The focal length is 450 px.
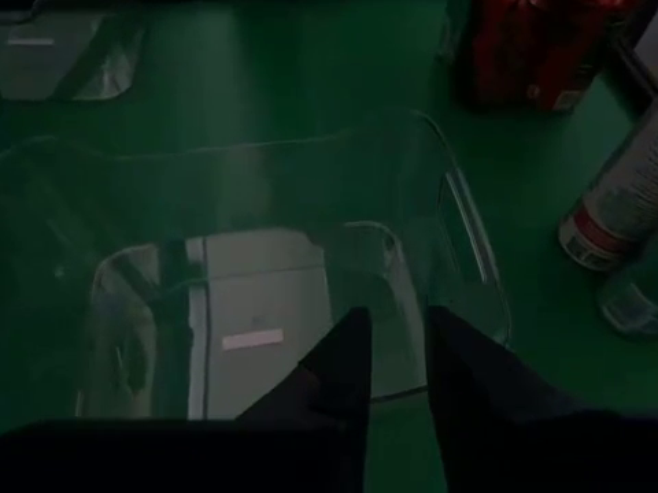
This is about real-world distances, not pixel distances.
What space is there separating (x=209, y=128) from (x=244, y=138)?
0.120ft

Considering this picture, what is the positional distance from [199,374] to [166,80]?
301 millimetres

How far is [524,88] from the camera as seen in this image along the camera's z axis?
15.84 inches

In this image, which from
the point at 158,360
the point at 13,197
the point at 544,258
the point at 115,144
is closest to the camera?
the point at 13,197

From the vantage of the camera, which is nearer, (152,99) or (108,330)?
(108,330)

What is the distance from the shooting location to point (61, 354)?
297 mm

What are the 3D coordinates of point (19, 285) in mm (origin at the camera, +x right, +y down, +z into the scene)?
(-178, 23, 260)

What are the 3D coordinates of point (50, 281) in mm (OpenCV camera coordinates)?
(-182, 23, 293)

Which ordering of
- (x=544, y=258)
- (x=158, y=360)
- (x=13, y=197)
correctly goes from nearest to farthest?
(x=13, y=197) < (x=158, y=360) < (x=544, y=258)

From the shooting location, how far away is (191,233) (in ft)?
1.132

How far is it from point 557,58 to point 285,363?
1.099 ft

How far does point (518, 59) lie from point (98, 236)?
1.187 feet

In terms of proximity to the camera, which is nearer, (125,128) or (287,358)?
(287,358)

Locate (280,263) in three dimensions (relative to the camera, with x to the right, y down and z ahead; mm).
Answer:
(-36, 13, 334)

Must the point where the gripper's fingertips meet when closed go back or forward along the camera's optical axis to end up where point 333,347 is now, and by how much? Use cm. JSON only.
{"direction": "back", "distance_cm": 2.9}

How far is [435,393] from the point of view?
0.086 metres

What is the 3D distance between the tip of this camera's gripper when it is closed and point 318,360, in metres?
0.037

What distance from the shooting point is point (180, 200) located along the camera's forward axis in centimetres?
31.8

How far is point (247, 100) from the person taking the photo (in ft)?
1.407

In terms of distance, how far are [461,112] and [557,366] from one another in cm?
24.8

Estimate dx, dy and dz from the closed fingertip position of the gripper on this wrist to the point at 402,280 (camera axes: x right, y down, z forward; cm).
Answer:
(4.0, 0.6, 21.9)

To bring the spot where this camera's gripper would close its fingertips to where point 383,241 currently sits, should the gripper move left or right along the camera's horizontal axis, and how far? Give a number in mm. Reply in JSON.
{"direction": "right", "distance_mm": 28}

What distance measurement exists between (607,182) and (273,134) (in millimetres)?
268

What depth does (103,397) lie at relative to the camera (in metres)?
0.283

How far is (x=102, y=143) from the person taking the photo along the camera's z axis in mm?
399

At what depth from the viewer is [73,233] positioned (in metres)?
0.305

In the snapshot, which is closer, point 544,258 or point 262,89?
point 544,258
